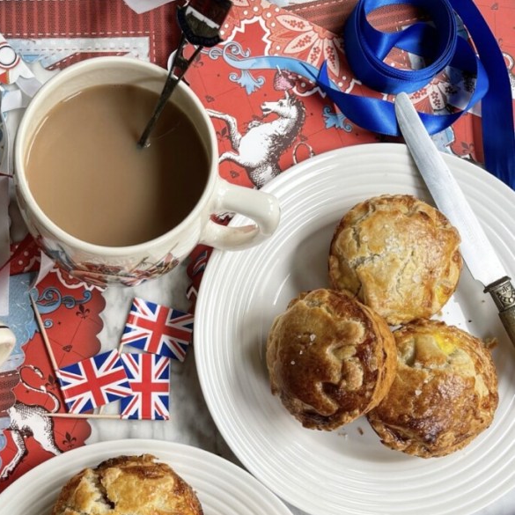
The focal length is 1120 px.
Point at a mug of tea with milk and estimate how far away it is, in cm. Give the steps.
Position in the image: (123, 177)
Edge pixels: (25, 113), (251, 246)
Size in the image = √((251 − 25)² + (246 − 113)²) = 262 px
Actual size ≈ 12.3 cm
Distance from the camera = focal length × actual size / size in the image = 1120 × 12.3 / 262 = 52.6 cm
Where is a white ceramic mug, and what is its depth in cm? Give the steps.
Position in the image: (173, 239)
Edge pixels: (27, 106), (239, 249)
Size in the image = √((239 − 27)² + (249 − 106)²) = 256 px
Actual size ≈ 11.8 cm
Distance from the camera = focal length × actual size / size in the image = 1120 × 11.8 / 256 = 51.6 cm
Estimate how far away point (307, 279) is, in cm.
60.3
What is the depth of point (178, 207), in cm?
52.9
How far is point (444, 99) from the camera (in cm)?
63.0
